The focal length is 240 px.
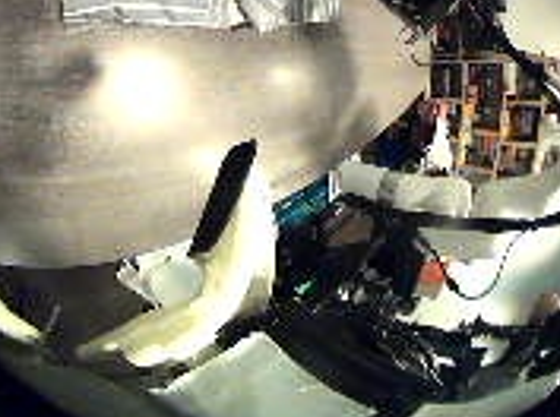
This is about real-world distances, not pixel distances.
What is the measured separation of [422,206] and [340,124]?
26.7cm

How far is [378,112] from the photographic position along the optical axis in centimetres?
51.3

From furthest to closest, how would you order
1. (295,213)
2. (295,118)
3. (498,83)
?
(498,83), (295,213), (295,118)

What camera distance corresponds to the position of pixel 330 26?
30.1 centimetres

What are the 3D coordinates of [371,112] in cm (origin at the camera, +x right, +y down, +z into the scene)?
(20.5, -19.4, 49.0)

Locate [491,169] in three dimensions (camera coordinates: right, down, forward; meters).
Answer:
(1.992, -0.062, 1.949)

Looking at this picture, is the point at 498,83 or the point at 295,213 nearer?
the point at 295,213

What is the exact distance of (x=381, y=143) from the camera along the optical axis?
235.9cm

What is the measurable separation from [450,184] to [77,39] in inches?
25.14

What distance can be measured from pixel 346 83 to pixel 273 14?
0.824 feet

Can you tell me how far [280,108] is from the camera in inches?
12.10

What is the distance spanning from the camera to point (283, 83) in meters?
0.291

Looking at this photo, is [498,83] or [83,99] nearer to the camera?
[83,99]

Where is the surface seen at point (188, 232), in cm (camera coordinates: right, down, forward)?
(-10.5, 3.6, 30.6)

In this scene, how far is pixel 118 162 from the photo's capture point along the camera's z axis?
0.699 feet

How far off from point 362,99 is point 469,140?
7.395ft

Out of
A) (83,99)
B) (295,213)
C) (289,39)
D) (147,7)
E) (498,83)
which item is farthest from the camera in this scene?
(498,83)

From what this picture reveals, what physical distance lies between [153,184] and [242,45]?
0.596 ft

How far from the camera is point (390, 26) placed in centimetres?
43.3

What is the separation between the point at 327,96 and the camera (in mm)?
364

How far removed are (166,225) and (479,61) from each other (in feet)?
8.262

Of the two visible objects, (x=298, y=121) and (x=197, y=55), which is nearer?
(x=197, y=55)

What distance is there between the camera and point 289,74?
0.290 meters
